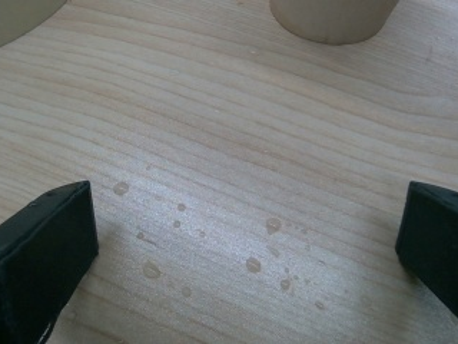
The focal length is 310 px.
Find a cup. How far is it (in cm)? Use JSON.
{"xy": [331, 22], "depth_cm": 12.6}
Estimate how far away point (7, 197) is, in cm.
10.6
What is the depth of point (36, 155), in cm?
11.3
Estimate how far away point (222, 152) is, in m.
0.113
